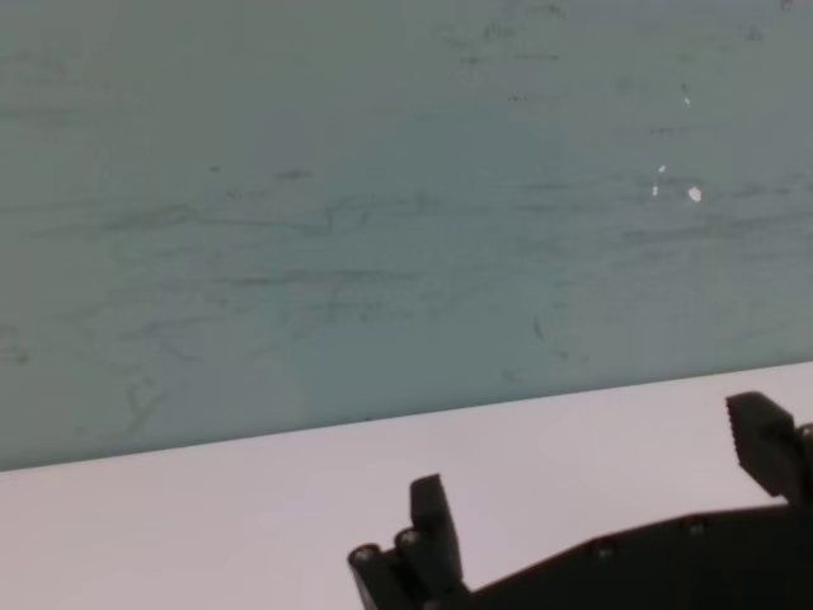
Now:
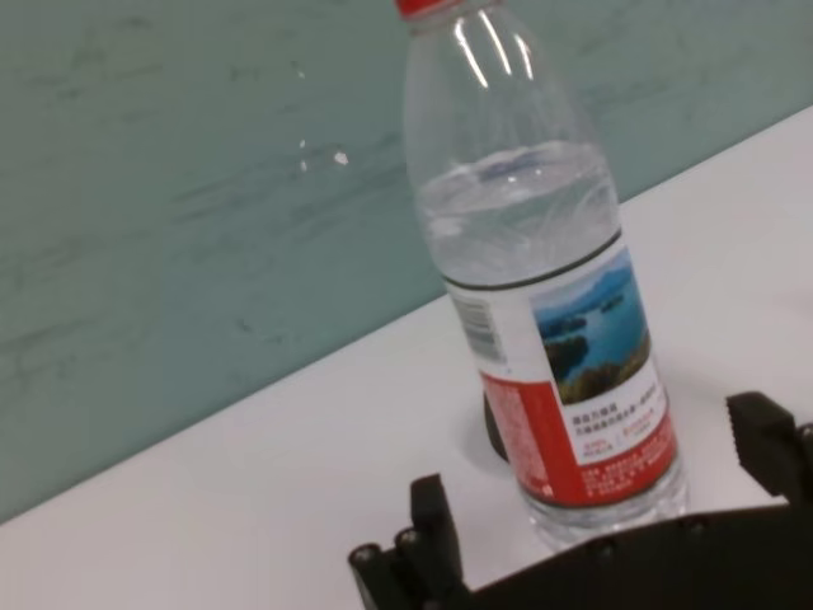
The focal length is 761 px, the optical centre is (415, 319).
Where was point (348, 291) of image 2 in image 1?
[651, 331]
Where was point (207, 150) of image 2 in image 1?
[571, 148]
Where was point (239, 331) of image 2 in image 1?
[532, 333]
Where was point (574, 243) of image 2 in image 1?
out of view
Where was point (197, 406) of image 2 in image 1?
[468, 392]
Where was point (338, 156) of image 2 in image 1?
[692, 192]
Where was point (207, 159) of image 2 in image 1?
[567, 157]
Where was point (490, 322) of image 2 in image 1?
out of view
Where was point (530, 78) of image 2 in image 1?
out of view
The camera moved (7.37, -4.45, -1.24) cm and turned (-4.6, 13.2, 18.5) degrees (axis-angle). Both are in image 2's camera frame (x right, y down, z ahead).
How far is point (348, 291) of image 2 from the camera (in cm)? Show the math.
Same point in image 1: (651, 331)
Lens distortion: small
Corrected for the turn = (651, 331) rotated by (4.6, -13.2, -18.5) degrees = (455, 226)
Shift in x = 455 − 348 = 107 px
Pixels from centre = 455 − 415 = 40 px
Depth = (focal length × move right − pixels from centre × move ahead) / shift = (761 × 7.37 − 40 × (-1.24)) / 107 = (5608.57 − (-49.6)) / 107 = 5658.17 / 107 = 52.9 cm
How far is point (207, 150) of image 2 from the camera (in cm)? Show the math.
Same point in image 1: (571, 148)
Lens distortion: small
Corrected for the turn = (571, 148) rotated by (4.6, -13.2, -18.5) degrees = (325, 72)
Shift in x = 325 − 207 = 118 px
Pixels from centre = 325 − 415 = -90 px
Depth = (focal length × move right − pixels from centre × move ahead) / shift = (761 × 7.37 − (-90) × (-1.24)) / 118 = (5608.57 − 111.6) / 118 = 5496.97 / 118 = 46.6 cm
